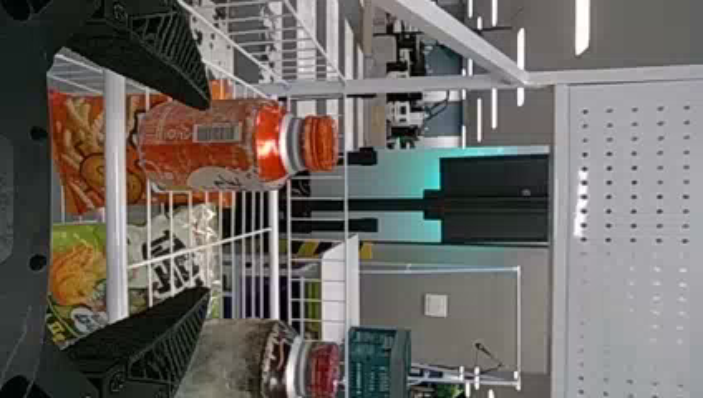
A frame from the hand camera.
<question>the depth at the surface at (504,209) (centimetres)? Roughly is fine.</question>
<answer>The surface at (504,209) sits 129 centimeters from the camera.</answer>
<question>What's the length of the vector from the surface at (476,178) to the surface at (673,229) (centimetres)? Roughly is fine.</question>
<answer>The actual distance between the surface at (476,178) and the surface at (673,229) is close to 96 centimeters.</answer>
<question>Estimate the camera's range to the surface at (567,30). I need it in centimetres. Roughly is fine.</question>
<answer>The depth at the surface at (567,30) is 386 centimeters.</answer>
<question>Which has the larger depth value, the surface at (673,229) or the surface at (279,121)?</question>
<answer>Comparing how far the surface at (673,229) and the surface at (279,121) are from the camera, the farther is the surface at (673,229).</answer>
